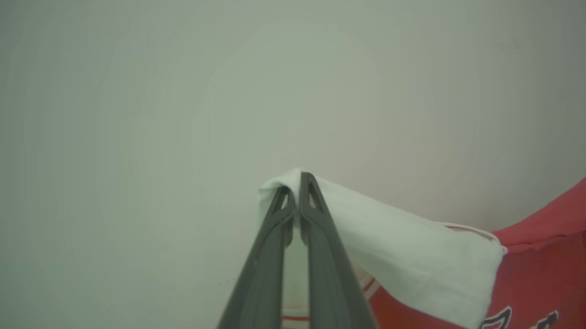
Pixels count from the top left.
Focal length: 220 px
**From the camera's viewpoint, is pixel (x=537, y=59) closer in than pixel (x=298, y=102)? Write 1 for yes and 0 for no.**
0

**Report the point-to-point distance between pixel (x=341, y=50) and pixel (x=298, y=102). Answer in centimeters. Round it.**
About 9 centimeters

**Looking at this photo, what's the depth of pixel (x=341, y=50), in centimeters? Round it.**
About 30 centimeters

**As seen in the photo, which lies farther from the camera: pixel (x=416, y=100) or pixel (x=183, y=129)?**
Pixel (x=416, y=100)

